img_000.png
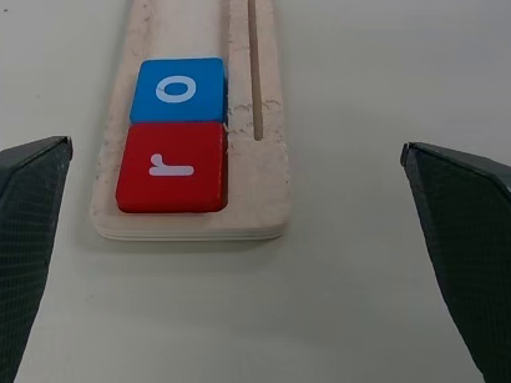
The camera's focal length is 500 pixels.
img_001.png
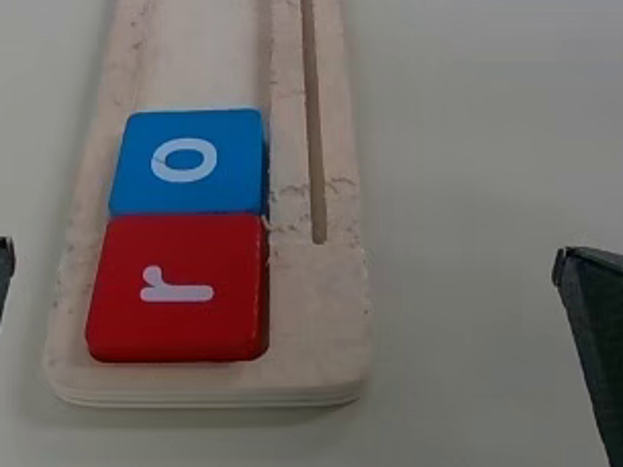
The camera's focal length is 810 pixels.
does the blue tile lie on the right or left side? left
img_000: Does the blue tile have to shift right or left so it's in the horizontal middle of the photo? right
